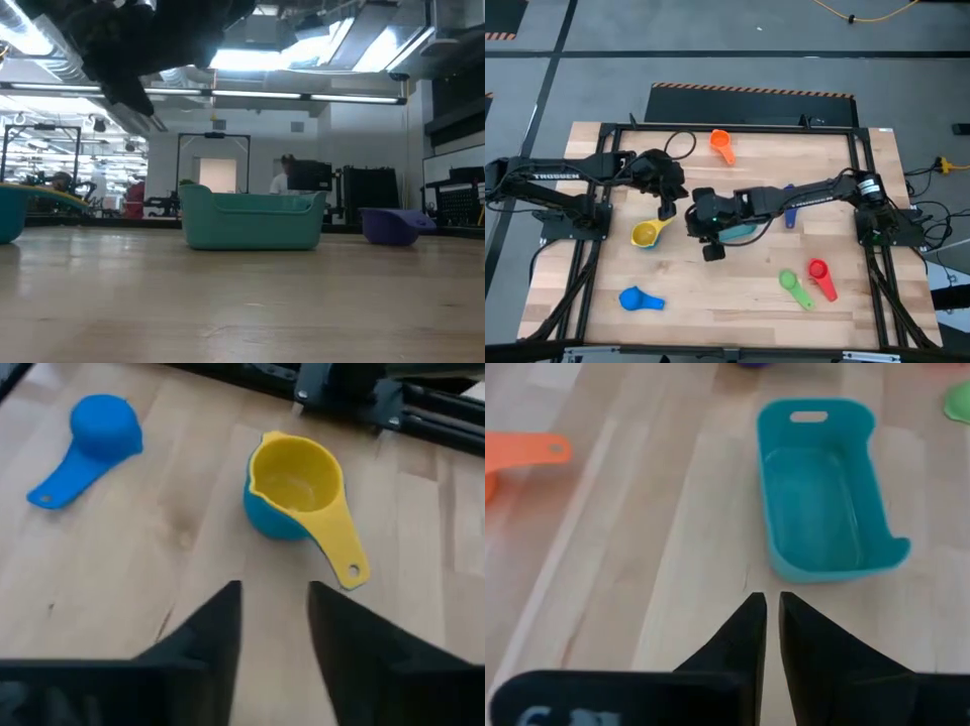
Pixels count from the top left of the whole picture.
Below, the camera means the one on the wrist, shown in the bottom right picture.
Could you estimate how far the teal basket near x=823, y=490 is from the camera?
About 0.312 m.
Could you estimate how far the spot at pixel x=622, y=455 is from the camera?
About 0.320 m.
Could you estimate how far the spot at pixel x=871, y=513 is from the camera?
About 0.280 m.
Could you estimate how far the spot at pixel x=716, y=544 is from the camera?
About 0.290 m.
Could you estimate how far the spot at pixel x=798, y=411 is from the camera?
About 0.286 m.
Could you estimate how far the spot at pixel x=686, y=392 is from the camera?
About 0.353 m.
